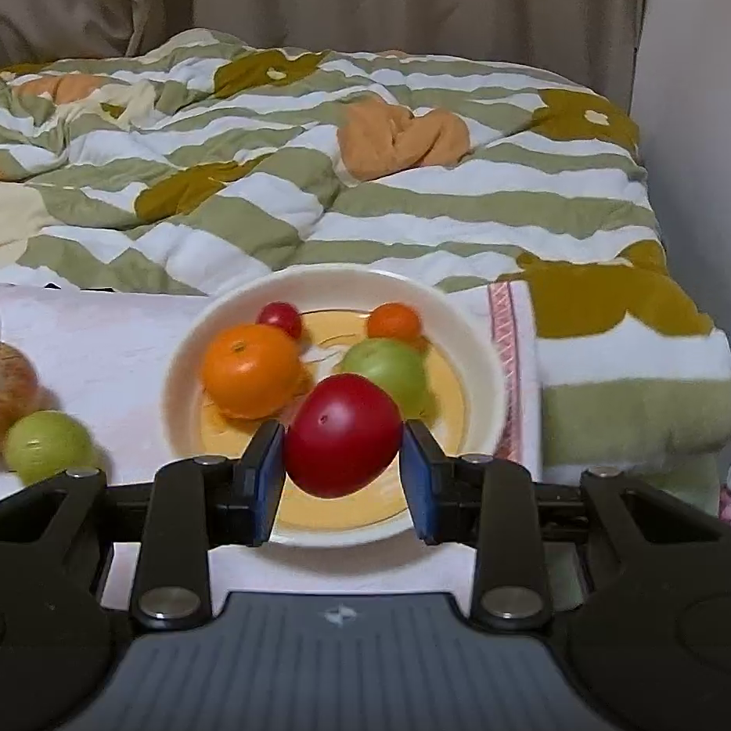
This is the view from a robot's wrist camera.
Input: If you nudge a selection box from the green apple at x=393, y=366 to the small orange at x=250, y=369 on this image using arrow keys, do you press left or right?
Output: left
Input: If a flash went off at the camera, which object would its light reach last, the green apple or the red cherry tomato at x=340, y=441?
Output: the green apple
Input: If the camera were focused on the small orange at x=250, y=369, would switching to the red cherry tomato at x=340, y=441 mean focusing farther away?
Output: no
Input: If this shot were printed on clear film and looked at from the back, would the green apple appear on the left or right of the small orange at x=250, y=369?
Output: left
